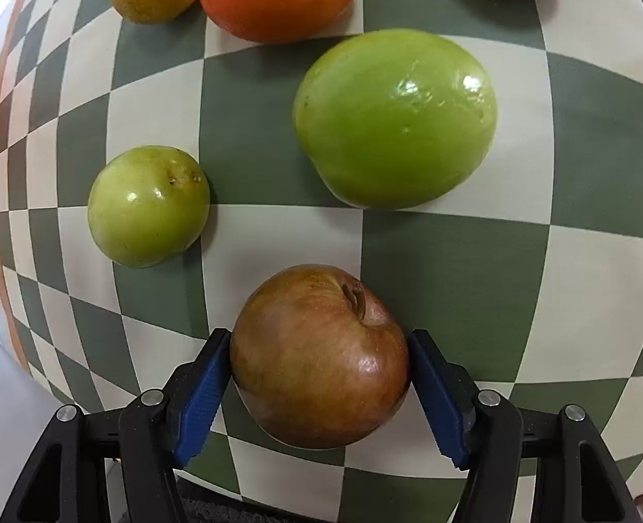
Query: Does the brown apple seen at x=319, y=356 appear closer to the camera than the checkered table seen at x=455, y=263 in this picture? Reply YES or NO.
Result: YES
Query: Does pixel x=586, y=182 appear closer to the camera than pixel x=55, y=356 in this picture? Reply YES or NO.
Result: YES
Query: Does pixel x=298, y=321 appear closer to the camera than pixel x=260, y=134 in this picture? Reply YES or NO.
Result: YES
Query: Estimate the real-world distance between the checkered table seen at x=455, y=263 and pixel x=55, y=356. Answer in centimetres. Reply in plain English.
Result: Around 41.2cm.
